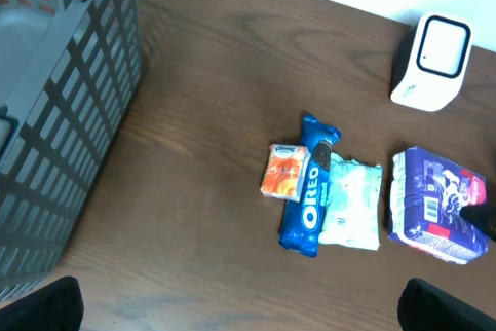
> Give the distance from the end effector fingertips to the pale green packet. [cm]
39.5
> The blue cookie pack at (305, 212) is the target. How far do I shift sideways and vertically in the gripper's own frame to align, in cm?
8.8 right, 16.1 down
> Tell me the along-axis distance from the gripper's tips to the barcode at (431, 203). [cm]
30.2
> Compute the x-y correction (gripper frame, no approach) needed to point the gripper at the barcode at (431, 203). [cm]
25.1 right, 14.6 down
